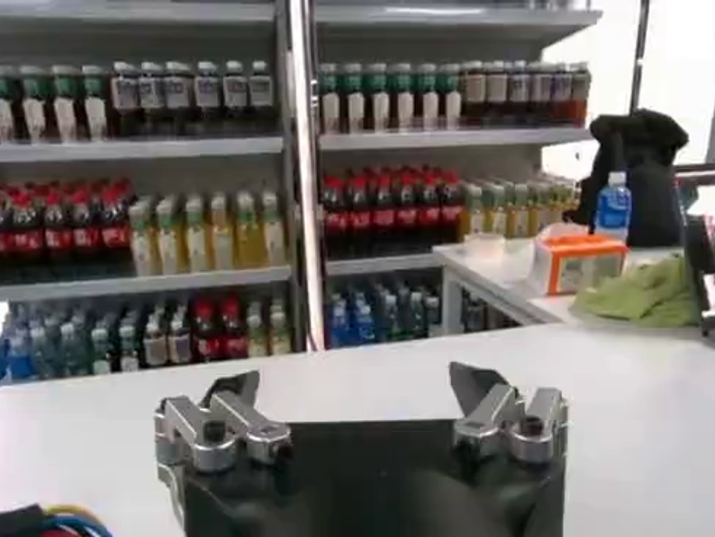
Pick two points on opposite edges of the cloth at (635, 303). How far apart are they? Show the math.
Physical size ≈ 9.1 cm
Opposite edges: (628, 268), (640, 324)
Size in pixels = sqrt((640 - 628)^2 + (324 - 268)^2) = 57 px
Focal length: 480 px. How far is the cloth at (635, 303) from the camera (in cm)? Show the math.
Distance from the camera = focal length * physical size / size in pixels = 480 * 9.1 / 57 = 76.6 cm
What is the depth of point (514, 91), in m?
1.443
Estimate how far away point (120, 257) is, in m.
1.340
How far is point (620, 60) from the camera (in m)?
1.990
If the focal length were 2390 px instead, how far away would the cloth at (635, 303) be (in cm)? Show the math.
Distance from the camera = focal length * physical size / size in pixels = 2390 * 9.1 / 57 = 381.6 cm
